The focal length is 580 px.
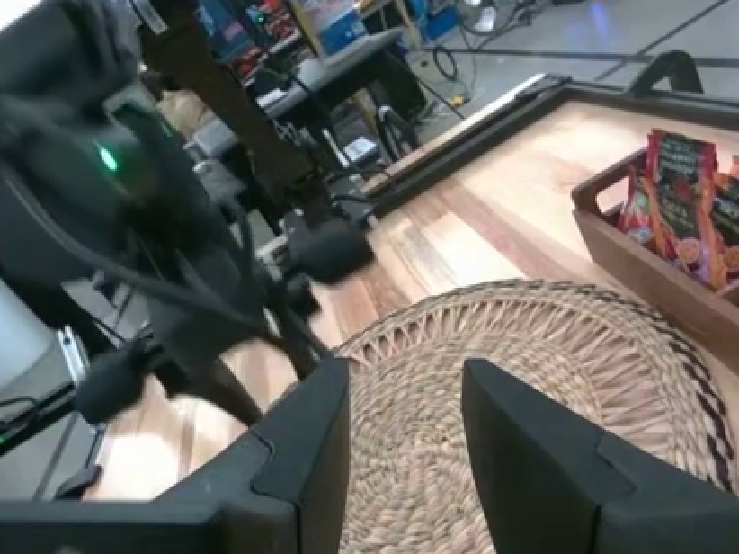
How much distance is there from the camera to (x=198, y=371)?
0.955 feet

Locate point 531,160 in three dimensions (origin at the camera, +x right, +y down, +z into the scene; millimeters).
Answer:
(187, -134, 683)

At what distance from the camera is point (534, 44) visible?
3980 mm

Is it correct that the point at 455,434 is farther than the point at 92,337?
No

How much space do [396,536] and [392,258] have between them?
36.5cm

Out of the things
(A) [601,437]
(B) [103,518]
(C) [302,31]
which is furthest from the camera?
(C) [302,31]

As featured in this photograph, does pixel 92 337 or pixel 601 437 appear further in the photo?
pixel 92 337

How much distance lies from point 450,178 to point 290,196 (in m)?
0.209

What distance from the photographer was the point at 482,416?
0.309ft

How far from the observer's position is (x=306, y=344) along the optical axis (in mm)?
348

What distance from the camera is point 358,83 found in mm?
1130

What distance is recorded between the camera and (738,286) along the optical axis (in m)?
0.311

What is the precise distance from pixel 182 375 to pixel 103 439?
42.9 centimetres

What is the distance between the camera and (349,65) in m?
1.102

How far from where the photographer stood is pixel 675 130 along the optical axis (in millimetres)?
572

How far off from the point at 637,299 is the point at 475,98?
3422 mm

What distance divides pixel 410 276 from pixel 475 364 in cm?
50.3

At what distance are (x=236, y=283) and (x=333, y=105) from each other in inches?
36.12

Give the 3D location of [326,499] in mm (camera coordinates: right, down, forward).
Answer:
(-6, 29, 76)

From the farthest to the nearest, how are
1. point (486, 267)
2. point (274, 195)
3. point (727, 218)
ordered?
point (274, 195), point (486, 267), point (727, 218)

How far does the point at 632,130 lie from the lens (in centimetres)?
61.7

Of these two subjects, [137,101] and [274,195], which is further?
[274,195]

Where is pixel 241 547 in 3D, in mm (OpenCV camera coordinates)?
(-9, 19, 40)
